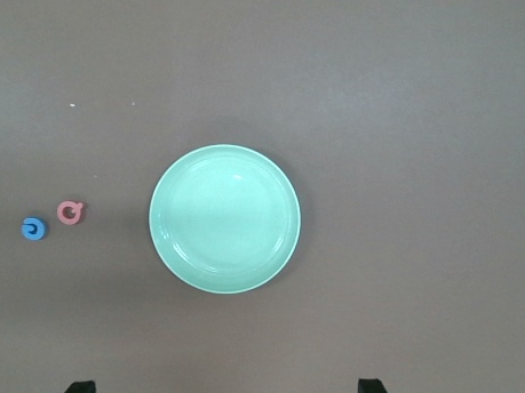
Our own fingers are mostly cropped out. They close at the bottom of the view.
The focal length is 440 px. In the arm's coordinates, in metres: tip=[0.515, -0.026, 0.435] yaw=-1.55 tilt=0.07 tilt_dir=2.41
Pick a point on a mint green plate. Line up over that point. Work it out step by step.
Mint green plate: pixel (224, 207)
Where the gripper would land: (261, 216)
Error right in the image ≈ -0.048 m
Error up in the image ≈ 0.012 m
Image right, in the arm's axes = (cos(yaw), sin(yaw)) = (cos(-1.55), sin(-1.55)) = (0.021, -1.000)
Image up, in the arm's axes = (-sin(yaw), cos(yaw)) = (1.000, 0.021)
Move = error right * image right + error up * image up = -0.048 * (0.021, -1.000) + 0.012 * (1.000, 0.021) = (0.011, 0.048) m
New position = tip + move = (0.515, -0.026) + (0.011, 0.048) = (0.526, 0.022) m
Length of the move = sqrt(0.011^2 + 0.048^2) = 0.049 m
Lined up before the move (within 0.02 m)? 0.049 >= 0.02, so no
